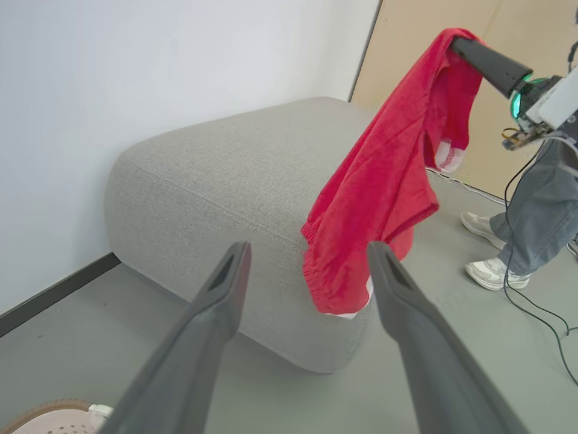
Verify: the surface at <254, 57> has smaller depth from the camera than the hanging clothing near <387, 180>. no
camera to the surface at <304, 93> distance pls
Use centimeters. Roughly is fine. 119 cm
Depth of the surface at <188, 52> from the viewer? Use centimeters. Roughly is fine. 61 cm
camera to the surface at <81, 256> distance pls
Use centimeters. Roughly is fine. 64 cm
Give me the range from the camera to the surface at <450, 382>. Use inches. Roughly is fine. 2 in
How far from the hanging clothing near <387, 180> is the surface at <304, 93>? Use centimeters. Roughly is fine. 102 cm
